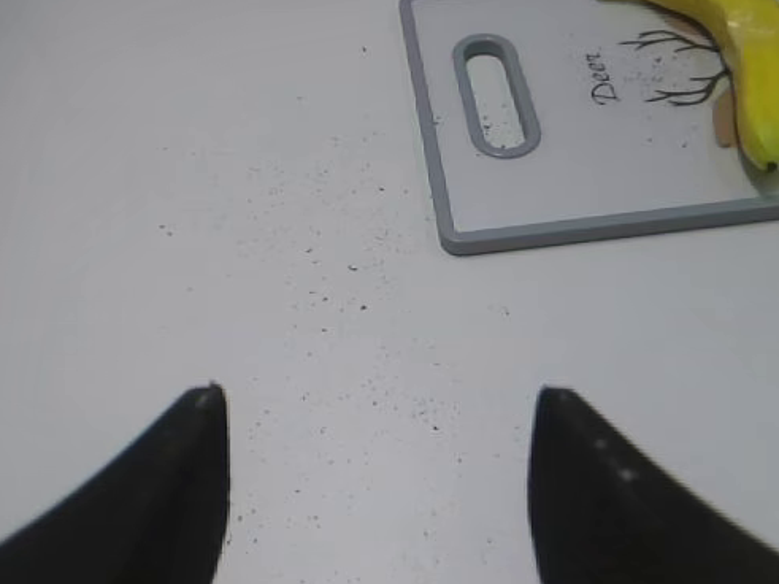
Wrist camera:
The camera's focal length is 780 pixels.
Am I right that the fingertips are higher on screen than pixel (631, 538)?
yes
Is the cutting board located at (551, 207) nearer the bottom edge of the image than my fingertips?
no
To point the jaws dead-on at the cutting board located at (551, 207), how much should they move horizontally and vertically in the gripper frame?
right 0.095 m, down 0.057 m
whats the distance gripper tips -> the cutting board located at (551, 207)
0.314 m
